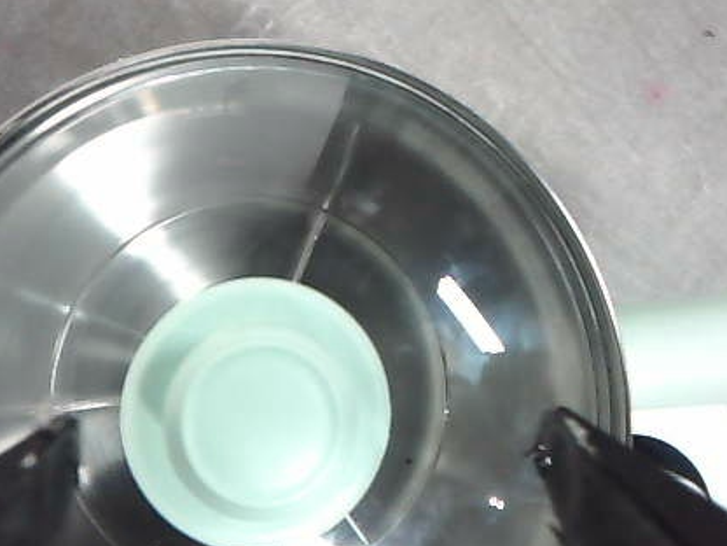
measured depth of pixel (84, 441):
0.185 meters.
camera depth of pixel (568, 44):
0.341 meters.
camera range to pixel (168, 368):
0.136 meters.
